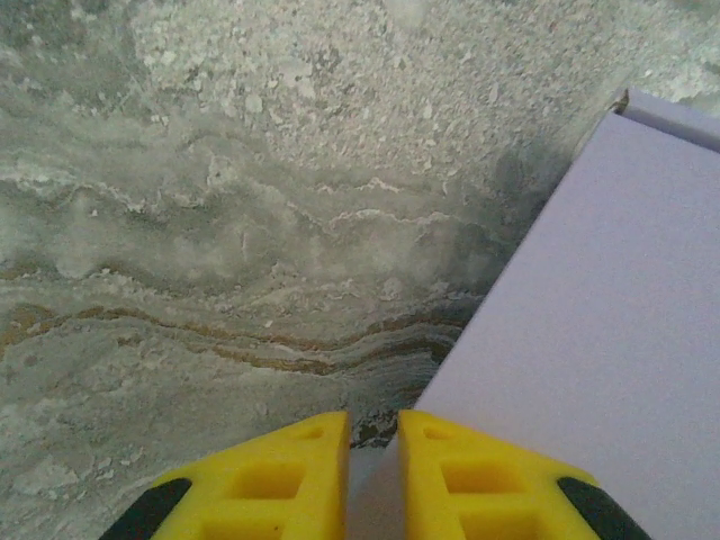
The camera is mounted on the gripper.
<question>Give me the side offset to the paper box seen at (585, 315), measured from the fingertips. (Unit: metres)</question>
<answer>0.045 m right</answer>
<question>wrist cam: the paper box seen at (585, 315) above or below the jaws' center line, how far
(Unit: metres)</question>
<answer>0.023 m up</answer>
<question>If the hand keeps moving straight where it points, how far until the fingertips are level with the paper box seen at (585, 315)? (Unit: metres)</question>
<answer>0.012 m</answer>
